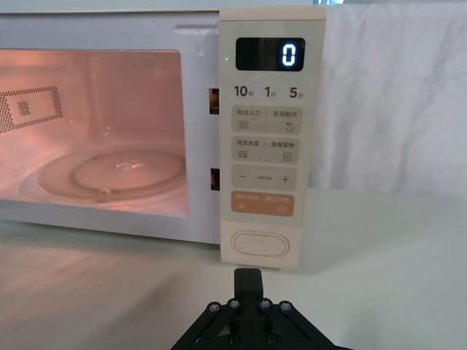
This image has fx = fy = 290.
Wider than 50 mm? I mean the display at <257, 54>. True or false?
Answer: false
